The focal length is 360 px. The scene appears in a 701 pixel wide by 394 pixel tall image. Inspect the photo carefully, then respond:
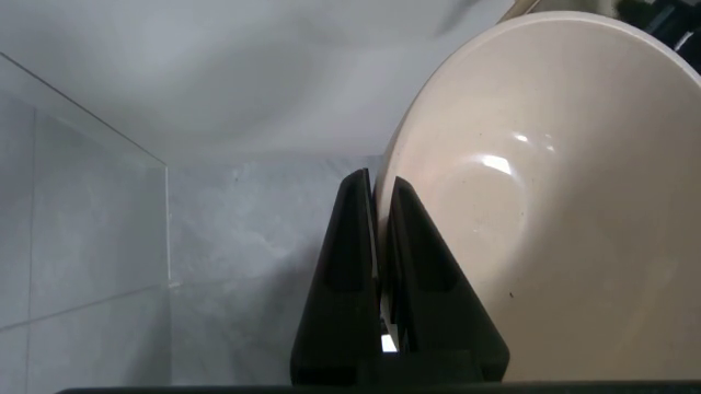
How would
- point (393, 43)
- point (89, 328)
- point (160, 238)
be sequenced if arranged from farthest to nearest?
1. point (160, 238)
2. point (89, 328)
3. point (393, 43)

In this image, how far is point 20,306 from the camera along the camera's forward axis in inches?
12.00

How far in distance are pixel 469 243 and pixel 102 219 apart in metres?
0.46

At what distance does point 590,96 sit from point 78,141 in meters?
0.46

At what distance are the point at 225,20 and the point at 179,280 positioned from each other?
0.60 metres

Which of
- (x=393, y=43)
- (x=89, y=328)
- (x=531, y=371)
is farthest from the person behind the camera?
(x=89, y=328)

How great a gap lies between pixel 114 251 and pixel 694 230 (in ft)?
1.85

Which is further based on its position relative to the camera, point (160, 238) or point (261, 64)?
point (160, 238)

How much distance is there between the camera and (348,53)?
293mm

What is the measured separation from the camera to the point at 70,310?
1.246ft

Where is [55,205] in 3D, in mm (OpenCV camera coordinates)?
(-291, 3, 349)

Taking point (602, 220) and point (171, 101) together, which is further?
point (171, 101)

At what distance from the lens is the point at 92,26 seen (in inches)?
8.78

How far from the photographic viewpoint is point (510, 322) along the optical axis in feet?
0.50

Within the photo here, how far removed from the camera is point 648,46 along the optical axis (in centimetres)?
12.5

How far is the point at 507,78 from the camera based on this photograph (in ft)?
0.44

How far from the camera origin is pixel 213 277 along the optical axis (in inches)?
28.18

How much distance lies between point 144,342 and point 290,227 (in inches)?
12.88

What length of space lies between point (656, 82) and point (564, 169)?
4.5 cm

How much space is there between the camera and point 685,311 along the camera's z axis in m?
0.13

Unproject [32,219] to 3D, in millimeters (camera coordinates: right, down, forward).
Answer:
(-286, 16, 319)

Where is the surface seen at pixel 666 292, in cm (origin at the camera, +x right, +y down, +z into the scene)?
(12.5, 3.6, 13.8)

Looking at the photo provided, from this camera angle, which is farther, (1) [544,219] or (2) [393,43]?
(2) [393,43]
